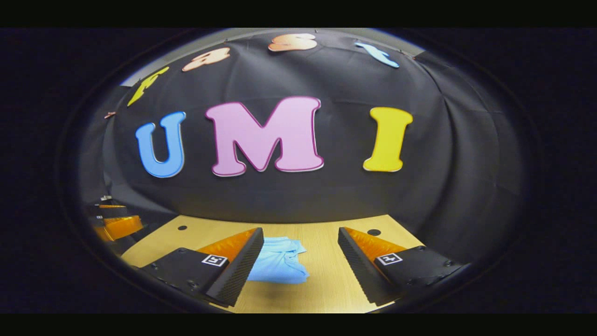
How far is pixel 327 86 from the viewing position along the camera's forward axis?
0.31 m

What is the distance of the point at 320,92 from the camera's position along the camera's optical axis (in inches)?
12.64

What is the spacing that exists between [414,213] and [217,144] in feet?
3.34

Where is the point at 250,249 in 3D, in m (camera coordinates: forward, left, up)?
(0.100, 0.041, -0.068)

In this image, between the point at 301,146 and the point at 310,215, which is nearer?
the point at 301,146

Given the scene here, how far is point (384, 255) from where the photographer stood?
0.07 meters

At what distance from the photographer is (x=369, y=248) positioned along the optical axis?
0.09 m

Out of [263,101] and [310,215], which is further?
[310,215]

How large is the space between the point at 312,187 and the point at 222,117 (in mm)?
402

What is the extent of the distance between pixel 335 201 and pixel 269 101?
0.46m

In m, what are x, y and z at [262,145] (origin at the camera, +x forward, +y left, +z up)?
(0.399, 0.107, 0.114)

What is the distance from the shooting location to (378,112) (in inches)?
13.64

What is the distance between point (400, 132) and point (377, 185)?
259 millimetres

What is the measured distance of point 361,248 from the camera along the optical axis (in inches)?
3.64

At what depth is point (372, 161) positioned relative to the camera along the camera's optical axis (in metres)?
0.44

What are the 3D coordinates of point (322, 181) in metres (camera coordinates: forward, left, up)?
(0.481, -0.081, -0.010)

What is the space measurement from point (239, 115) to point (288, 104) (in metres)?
0.14

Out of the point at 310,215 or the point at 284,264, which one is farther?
the point at 310,215

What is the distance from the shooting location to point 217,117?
1.097 feet

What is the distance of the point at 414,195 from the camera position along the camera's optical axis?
0.52 meters

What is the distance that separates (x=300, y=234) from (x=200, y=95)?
0.72 metres
